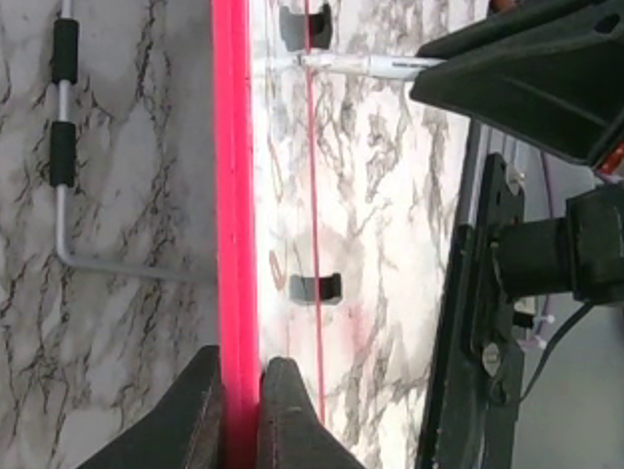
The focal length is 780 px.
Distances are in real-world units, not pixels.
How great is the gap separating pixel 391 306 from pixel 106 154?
251 millimetres

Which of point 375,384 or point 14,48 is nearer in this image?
point 14,48

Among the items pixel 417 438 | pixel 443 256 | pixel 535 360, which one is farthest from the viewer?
pixel 535 360

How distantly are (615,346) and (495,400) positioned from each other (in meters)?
0.387

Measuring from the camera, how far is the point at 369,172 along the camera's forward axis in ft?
1.740

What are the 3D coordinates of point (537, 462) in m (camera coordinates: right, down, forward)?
(0.201, 0.203, 0.696)

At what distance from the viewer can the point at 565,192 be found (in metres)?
0.855

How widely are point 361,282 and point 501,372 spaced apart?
0.202m

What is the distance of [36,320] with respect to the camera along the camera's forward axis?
0.300m

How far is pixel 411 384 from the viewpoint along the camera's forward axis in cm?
53.4

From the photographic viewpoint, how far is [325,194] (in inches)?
19.09

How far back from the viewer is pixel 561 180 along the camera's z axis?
850mm

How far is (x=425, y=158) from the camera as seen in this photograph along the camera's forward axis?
1.989 feet

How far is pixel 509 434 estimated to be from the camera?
0.651m

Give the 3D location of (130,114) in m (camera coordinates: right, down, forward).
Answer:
(-0.083, -0.055, 0.358)

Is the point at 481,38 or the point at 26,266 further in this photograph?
the point at 481,38

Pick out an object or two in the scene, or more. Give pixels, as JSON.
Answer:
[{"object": "wire stand", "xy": [60, 130]}]

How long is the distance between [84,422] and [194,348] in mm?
72
